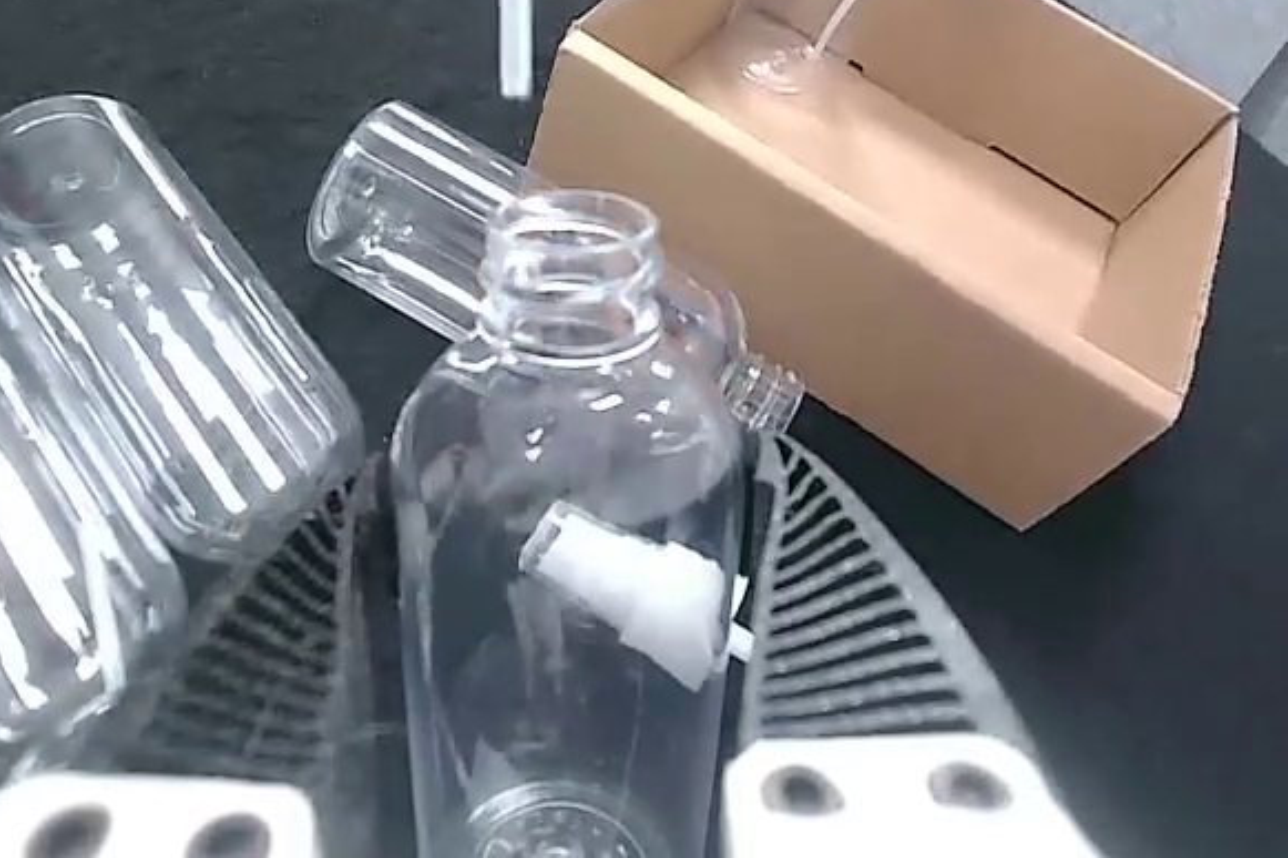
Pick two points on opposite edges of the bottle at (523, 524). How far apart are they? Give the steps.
Actual span ~ 4.0 cm
Edge pixels: (397, 524), (739, 524)
Span in the image = 739 - 397 = 342 px
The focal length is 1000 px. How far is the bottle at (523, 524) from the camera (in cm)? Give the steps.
Depth = focal length * actual span / span in the image = 1000 * 4.0 / 342 = 11.7 cm
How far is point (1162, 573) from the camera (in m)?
0.25
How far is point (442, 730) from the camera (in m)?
0.12
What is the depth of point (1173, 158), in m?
0.31
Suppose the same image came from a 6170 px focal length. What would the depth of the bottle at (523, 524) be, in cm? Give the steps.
Depth = focal length * actual span / span in the image = 6170 * 4.0 / 342 = 72.2 cm
